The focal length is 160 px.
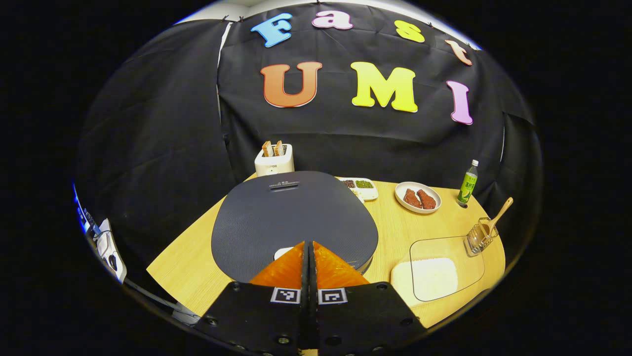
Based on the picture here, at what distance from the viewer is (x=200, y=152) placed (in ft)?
2.077

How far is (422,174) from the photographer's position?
742mm

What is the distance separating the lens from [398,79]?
1.756 feet

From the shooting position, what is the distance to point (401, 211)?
1.506 ft

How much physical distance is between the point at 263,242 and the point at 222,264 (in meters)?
0.056

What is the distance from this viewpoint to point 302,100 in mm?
649

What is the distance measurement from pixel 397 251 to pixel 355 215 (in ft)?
0.799

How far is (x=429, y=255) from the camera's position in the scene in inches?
10.10

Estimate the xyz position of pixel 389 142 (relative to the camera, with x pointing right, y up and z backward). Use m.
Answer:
(0.361, 0.217, -0.705)

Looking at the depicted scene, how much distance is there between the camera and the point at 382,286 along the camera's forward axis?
6.2 centimetres

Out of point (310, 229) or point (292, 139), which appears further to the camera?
point (292, 139)

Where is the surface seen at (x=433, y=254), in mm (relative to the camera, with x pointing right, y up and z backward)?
(275, -199, -254)

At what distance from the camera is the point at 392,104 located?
0.612 metres

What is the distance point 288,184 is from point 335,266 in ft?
0.585

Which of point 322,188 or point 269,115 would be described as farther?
point 269,115

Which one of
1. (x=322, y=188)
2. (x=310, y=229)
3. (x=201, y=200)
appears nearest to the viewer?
(x=310, y=229)

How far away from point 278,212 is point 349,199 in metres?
0.099

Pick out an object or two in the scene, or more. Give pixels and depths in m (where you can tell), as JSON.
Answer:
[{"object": "rice cooker", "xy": [291, 218], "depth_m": 0.185}, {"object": "small divided dish", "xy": [360, 187], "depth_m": 0.589}, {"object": "toaster", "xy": [274, 160], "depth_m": 0.451}, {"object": "green bottle", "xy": [468, 176]}, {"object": "wooden spoon", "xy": [497, 218]}, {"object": "chopstick holder", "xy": [480, 237]}]
